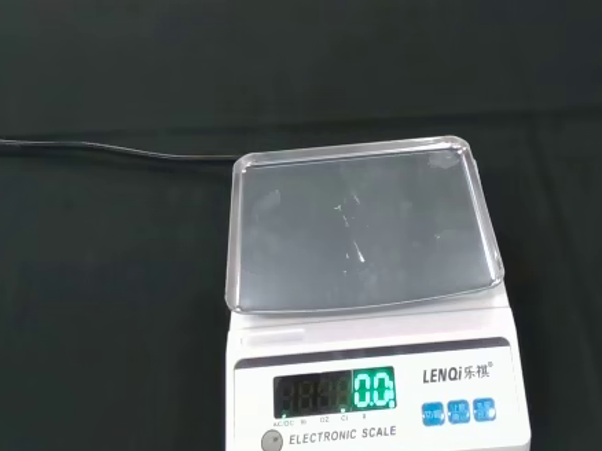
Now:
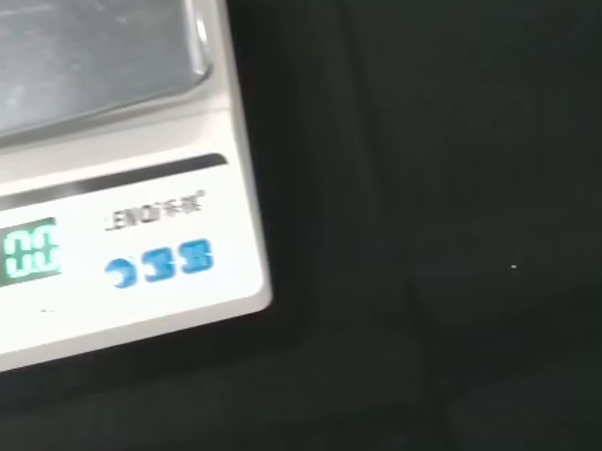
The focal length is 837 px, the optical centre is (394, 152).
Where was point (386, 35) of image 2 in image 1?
[599, 265]
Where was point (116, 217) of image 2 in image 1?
[432, 373]
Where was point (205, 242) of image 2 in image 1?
[491, 400]
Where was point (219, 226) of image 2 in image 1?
[501, 390]
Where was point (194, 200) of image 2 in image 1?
[485, 368]
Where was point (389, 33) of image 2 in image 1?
[601, 264]
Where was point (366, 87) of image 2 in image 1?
[586, 303]
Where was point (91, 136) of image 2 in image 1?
[417, 314]
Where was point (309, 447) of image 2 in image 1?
out of view
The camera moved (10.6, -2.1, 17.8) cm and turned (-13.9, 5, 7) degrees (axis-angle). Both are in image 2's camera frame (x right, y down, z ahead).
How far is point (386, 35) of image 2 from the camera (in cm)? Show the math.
Same point in image 1: (599, 265)
Lens distortion: small
Corrected for the turn = (599, 265) rotated by (13.9, -5, -7) degrees = (523, 40)
Disparity in x = 523 - 386 = 137 px
Pixels from centre = 523 - 394 = 129 px
Depth = (focal length · move right - pixels from centre · move ahead) / disparity = (837 · 10.6 - 129 · 17.8) / 137 = (8872.2 - 2296.2) / 137 = 6576 / 137 = 48.0 cm
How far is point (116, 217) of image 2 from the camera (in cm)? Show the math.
Same point in image 1: (432, 373)
Lens distortion: small
Corrected for the turn = (432, 373) rotated by (13.9, -5, -7) degrees = (372, 164)
Disparity in x = 372 - 116 = 256 px
Pixels from centre = 372 - 394 = -22 px
Depth = (focal length · move right - pixels from centre · move ahead) / disparity = (837 · 10.6 - (-22) · 17.8) / 256 = (8872.2 - (-391.6)) / 256 = 9263.8 / 256 = 36.2 cm
